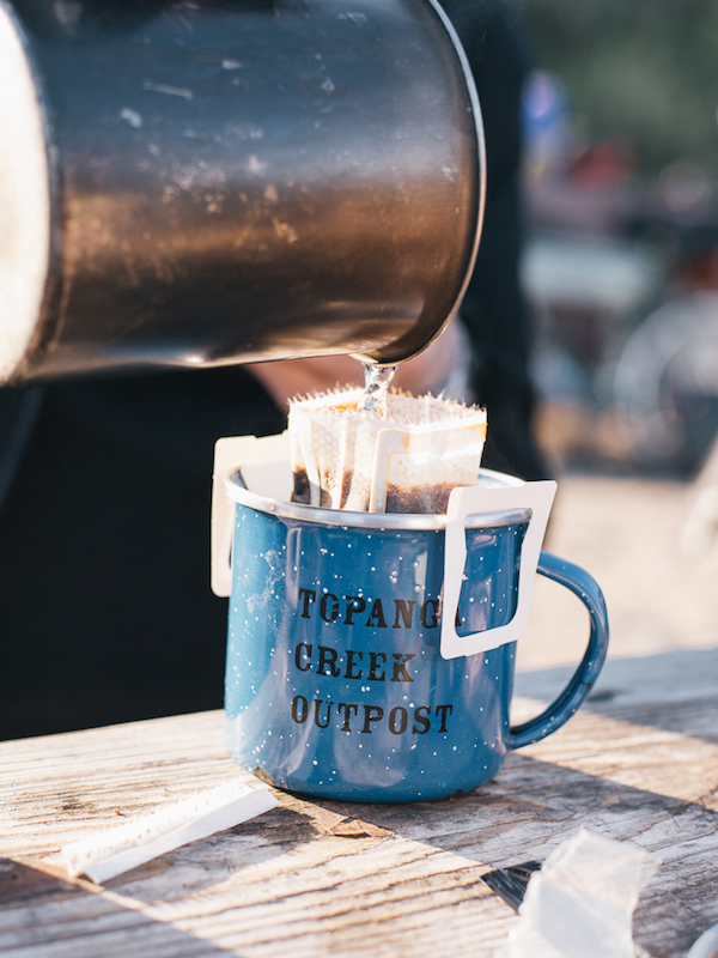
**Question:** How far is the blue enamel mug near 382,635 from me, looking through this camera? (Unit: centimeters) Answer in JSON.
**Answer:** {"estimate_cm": 40.9}

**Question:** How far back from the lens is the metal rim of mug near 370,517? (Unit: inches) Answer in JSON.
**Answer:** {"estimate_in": 15.9}

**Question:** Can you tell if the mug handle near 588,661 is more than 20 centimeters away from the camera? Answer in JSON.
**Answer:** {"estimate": true}

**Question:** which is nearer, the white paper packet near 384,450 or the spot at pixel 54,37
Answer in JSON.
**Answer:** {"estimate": "spot at pixel 54,37"}

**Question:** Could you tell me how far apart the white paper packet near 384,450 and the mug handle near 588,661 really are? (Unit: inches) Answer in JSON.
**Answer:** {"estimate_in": 3.8}

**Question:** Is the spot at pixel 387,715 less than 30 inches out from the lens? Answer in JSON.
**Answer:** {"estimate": true}

